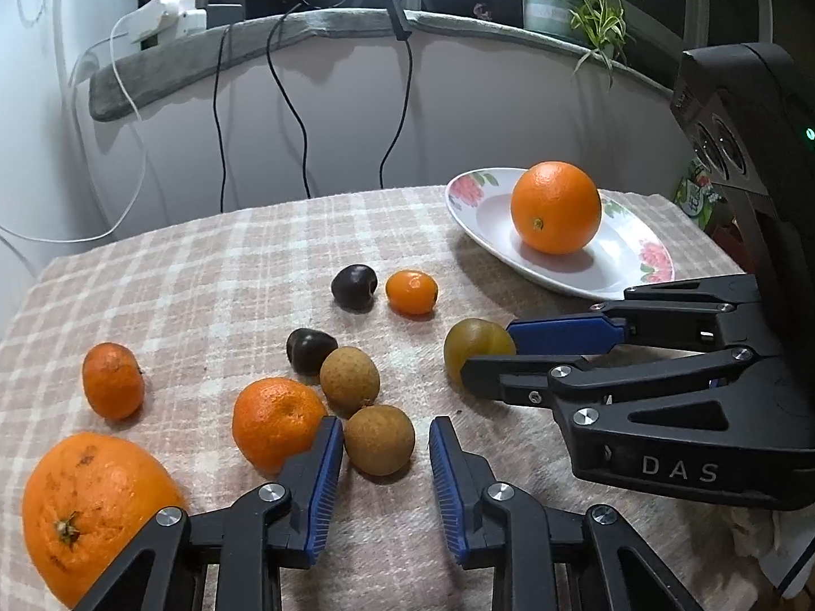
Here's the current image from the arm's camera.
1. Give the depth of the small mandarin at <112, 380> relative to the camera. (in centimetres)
12.4 centimetres
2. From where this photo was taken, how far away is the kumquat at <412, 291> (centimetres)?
17.9 centimetres
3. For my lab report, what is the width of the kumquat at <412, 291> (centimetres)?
2.8 centimetres
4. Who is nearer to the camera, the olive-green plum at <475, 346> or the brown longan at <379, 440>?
The brown longan
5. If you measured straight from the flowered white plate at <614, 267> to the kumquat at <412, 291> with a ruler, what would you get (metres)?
0.163 metres
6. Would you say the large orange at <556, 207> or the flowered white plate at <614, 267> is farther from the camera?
The flowered white plate
